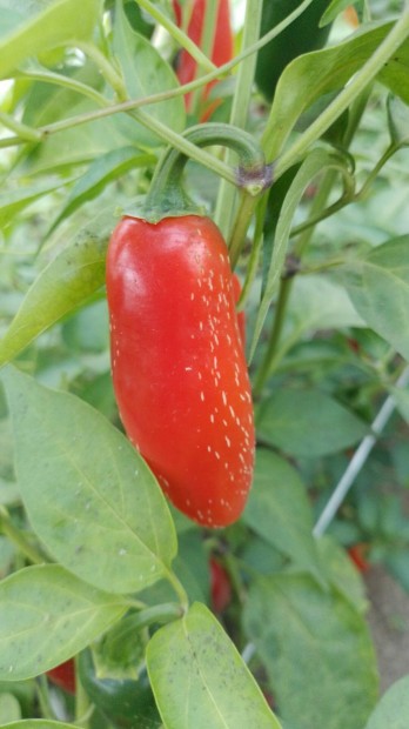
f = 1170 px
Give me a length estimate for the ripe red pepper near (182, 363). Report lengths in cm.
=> 7.3 cm.
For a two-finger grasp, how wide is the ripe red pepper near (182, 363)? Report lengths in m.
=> 0.031 m.
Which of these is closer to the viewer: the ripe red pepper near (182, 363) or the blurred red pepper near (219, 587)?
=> The ripe red pepper.
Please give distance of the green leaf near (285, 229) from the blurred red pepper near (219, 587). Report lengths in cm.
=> 23.8 cm.
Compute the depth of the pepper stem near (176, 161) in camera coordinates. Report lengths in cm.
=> 27.9 cm.
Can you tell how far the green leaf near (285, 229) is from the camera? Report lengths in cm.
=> 25.5 cm.
